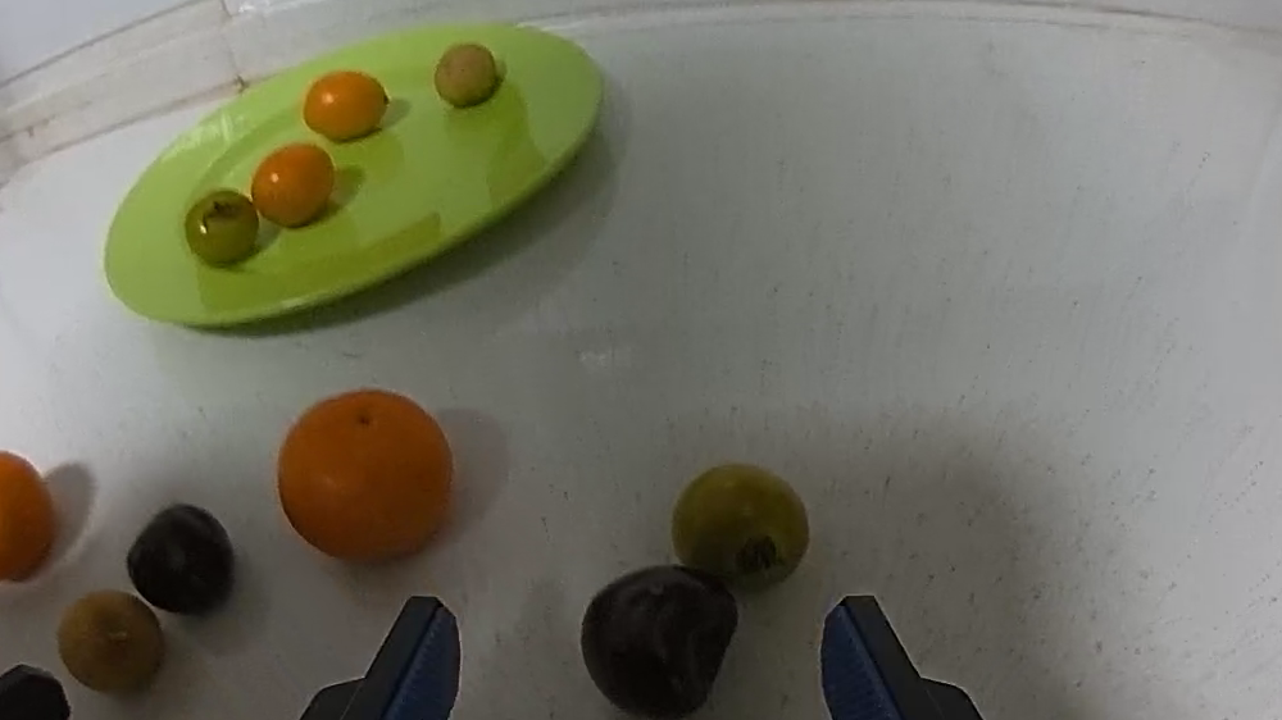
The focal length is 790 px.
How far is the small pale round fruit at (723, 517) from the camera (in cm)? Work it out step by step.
Real size ≈ 2.8 cm
Endpoints: (679, 498), (805, 552)
Size in pixels = √((805 − 679)² + (552 − 498)²) = 137 px
Depth = focal length × real size / size in pixels = 790 × 2.8 / 137 = 16.1 cm
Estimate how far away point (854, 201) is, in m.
0.257
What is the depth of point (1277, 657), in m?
0.133
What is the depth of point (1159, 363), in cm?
19.5
